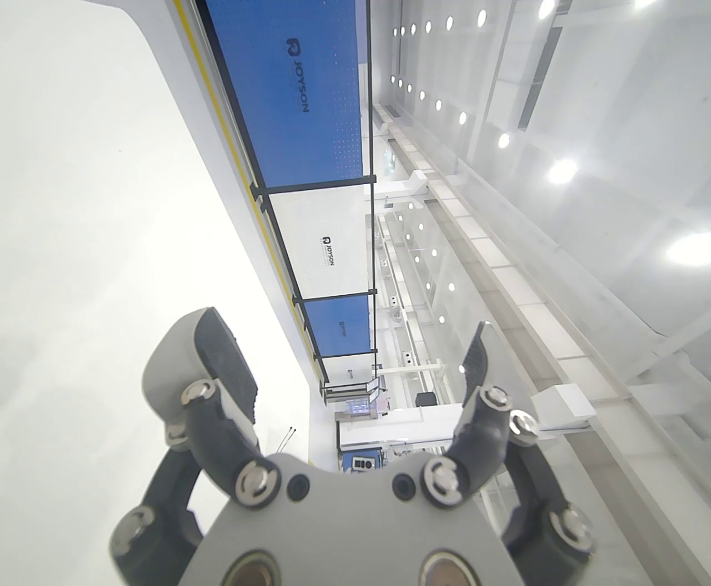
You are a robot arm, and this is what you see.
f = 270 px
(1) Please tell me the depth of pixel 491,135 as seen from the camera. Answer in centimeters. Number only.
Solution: 414.6
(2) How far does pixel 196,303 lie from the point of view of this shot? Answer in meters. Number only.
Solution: 0.345
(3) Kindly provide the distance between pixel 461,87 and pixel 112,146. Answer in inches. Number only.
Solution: 251.7
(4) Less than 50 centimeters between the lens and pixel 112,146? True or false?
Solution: True
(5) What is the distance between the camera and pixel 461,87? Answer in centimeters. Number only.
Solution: 464.2
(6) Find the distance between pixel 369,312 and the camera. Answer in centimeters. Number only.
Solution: 295.2
